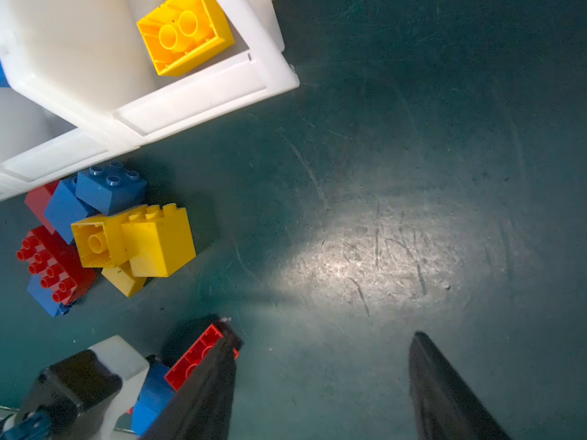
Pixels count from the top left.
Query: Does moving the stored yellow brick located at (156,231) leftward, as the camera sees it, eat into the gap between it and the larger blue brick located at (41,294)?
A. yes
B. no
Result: A
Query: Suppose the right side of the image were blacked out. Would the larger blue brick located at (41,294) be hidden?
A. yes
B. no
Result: B
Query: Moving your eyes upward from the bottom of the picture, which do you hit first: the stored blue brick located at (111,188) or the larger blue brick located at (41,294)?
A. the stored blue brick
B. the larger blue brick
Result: B
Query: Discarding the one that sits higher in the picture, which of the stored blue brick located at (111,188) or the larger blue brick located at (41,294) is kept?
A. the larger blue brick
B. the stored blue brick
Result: A
